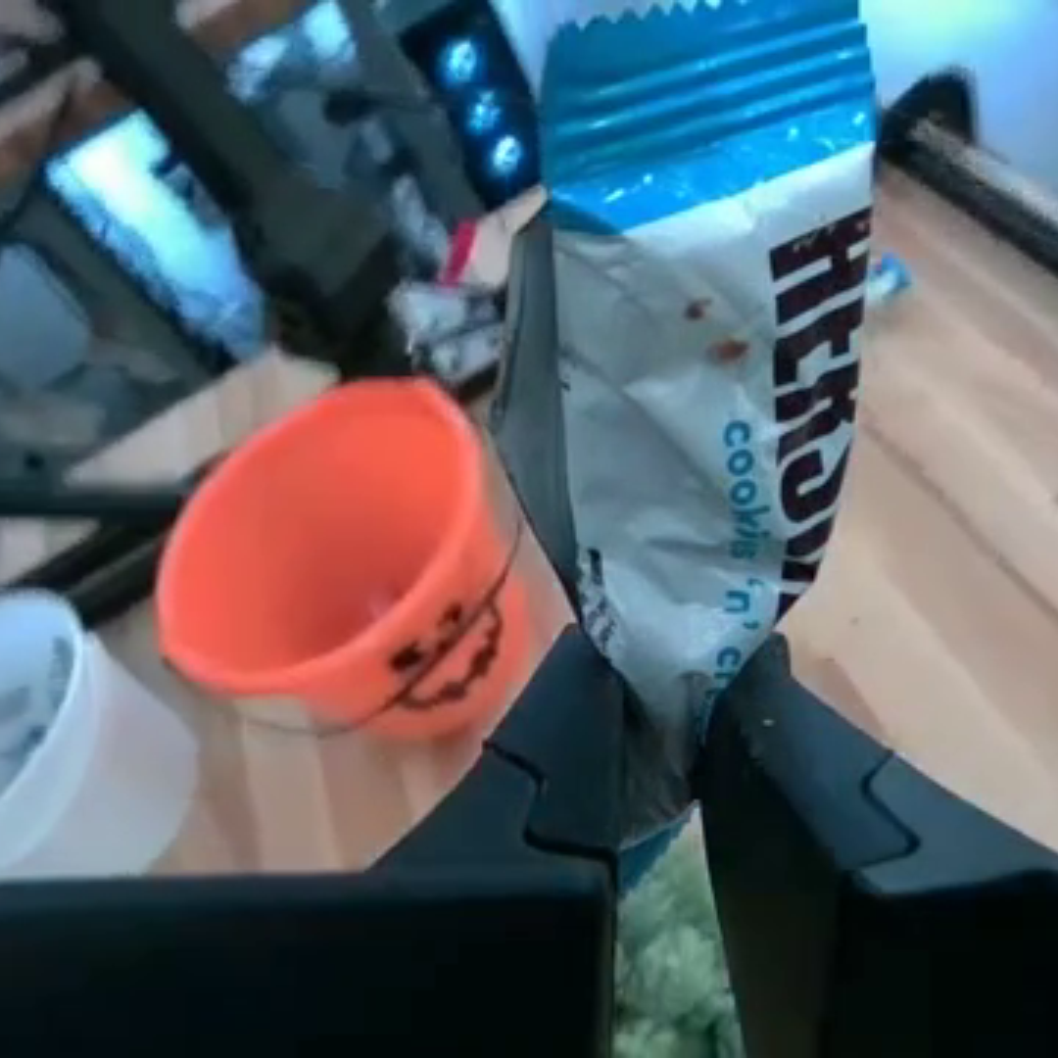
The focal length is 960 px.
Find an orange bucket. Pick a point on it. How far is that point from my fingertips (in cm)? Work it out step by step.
Where the fingertips would meet: pixel (685, 686), depth ≈ 10.9 cm
Orange bucket: pixel (342, 603), depth ≈ 53.6 cm
Ahead = object depth − fingertip depth = 53.6 − 10.9 = 42.7 cm
Right of the fingertips ≈ -15.1 cm
Down from the fingertips ≈ 2.6 cm
Total distance = √(ahead² + right² + down²) = √(42.7² + (-15.1)² + 2.6²) = 45.4 cm
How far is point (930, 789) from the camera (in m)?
0.069
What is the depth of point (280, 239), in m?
0.515
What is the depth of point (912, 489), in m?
0.491
